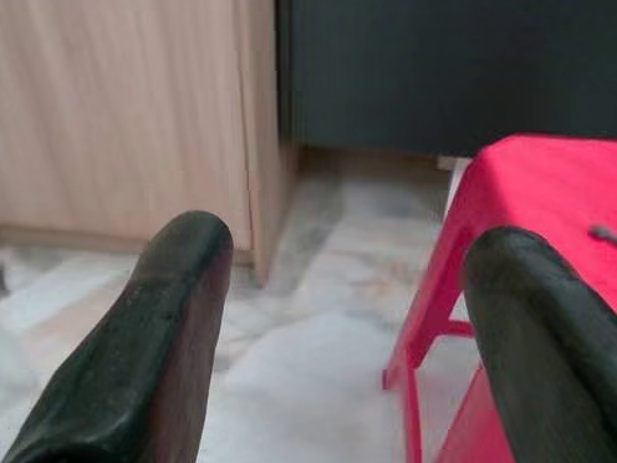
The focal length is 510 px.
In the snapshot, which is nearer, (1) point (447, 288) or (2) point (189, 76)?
(1) point (447, 288)

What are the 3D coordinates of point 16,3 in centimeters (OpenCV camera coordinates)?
(-38.8, -30.3, 66.7)

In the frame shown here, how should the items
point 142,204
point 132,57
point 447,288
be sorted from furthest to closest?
1. point 142,204
2. point 132,57
3. point 447,288

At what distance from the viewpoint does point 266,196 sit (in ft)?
2.846

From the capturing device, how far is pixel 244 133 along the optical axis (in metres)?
0.743

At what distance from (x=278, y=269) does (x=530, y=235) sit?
2.903 ft

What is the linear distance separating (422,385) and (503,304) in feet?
2.448

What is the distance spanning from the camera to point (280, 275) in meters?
0.955

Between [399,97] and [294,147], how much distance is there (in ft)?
0.968

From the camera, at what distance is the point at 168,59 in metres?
0.686

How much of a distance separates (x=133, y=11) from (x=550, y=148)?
53.1 centimetres

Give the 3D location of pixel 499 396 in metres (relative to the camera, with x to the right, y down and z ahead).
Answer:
(0.034, 0.030, 0.090)

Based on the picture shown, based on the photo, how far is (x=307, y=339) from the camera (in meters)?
0.842

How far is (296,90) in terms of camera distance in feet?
2.829

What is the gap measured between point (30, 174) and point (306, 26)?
1.707 feet

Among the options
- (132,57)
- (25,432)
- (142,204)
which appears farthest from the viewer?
(142,204)

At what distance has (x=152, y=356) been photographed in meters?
0.061

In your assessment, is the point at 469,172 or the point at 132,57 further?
the point at 132,57

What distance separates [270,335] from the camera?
84.7 centimetres

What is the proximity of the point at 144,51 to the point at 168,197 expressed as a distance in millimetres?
241

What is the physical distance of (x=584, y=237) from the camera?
14.44 inches

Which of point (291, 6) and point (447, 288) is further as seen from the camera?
point (291, 6)

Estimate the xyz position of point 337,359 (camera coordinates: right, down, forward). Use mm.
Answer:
(46, 207, 816)
